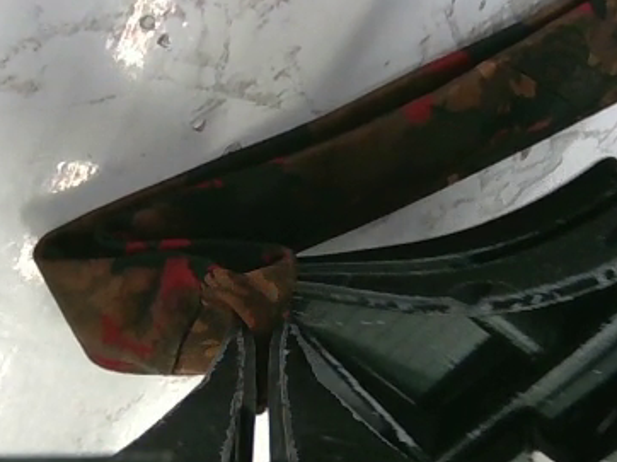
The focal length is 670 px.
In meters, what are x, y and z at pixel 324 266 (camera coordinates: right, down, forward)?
(0.004, 0.009, 0.171)

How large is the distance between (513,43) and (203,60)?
9.2 centimetres

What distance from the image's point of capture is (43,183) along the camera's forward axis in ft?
0.521

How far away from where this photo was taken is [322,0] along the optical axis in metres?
0.166

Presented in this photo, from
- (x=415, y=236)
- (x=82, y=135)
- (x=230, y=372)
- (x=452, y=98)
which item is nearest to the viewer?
(x=230, y=372)

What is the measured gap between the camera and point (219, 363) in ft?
0.384

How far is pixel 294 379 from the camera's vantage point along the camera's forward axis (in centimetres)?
10.8

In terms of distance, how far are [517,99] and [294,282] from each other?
97 millimetres

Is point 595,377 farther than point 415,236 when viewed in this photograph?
No

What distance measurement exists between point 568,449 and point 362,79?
105 millimetres

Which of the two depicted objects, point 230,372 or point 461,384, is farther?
point 461,384

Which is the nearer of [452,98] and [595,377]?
[595,377]

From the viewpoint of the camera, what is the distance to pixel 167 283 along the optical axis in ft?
0.534

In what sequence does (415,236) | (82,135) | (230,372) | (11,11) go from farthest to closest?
(415,236), (82,135), (11,11), (230,372)

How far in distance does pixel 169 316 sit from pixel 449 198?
104 millimetres

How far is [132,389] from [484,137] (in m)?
0.135

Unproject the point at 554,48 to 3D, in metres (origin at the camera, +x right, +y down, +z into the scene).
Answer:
(0.072, -0.053, 0.200)

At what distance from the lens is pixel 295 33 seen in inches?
6.59

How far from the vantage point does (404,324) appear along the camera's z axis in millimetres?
161

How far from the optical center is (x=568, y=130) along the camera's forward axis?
23.0cm

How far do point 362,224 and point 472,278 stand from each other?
55mm

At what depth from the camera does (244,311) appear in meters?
0.145

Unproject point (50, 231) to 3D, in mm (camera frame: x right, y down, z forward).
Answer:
(-65, 0, 166)
